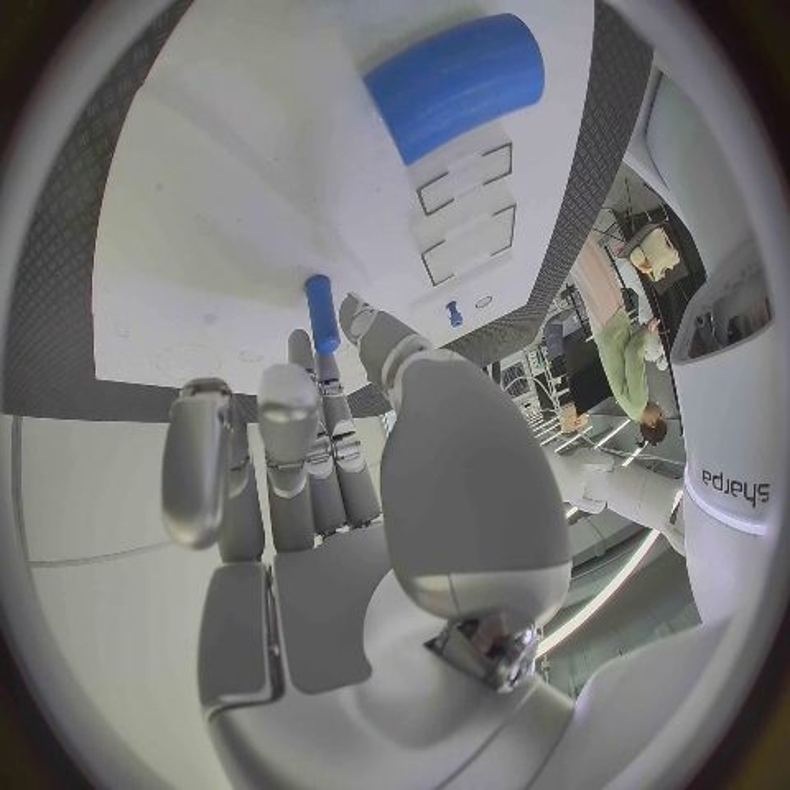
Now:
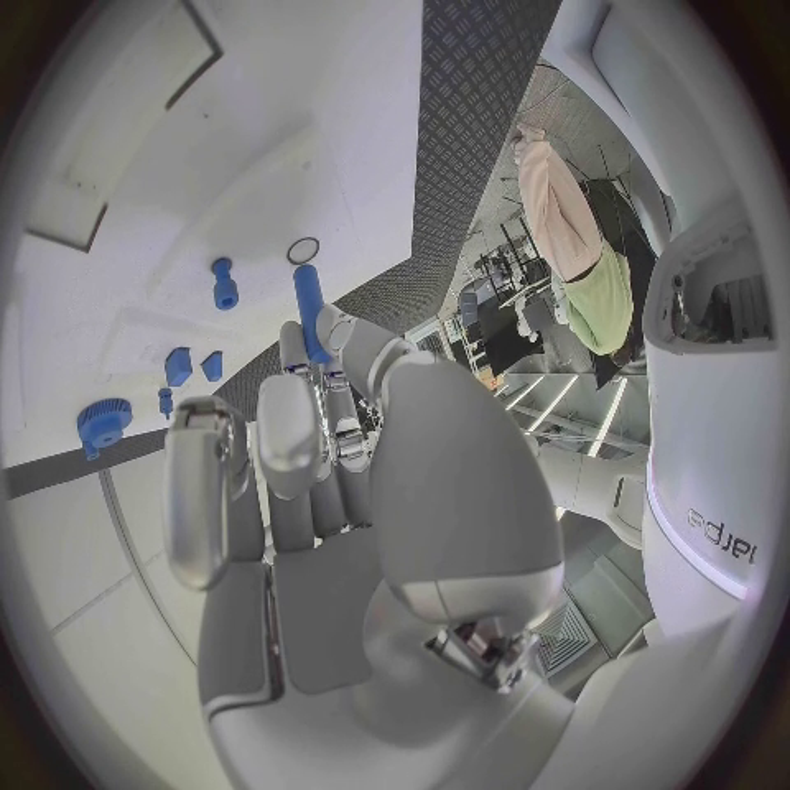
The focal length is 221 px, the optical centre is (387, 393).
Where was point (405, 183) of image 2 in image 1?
[540, 250]
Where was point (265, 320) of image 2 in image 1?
[437, 325]
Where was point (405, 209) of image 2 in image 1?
[536, 264]
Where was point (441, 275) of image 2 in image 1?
[545, 308]
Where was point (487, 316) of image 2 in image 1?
[573, 349]
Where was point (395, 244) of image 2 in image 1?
[525, 285]
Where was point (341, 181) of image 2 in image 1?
[513, 250]
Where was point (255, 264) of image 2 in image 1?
[457, 287]
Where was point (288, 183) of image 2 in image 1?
[493, 248]
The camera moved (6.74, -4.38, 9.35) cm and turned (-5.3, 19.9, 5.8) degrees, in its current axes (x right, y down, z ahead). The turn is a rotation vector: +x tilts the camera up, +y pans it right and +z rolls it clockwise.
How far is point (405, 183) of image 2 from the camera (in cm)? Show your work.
Match in image 1: (540, 250)
Lens distortion: too large to triangulate
Depth by eye ~ 11.8 cm
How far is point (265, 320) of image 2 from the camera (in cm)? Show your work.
Match in image 1: (437, 325)
Lens distortion: too large to triangulate
Depth by eye ~ 17.4 cm
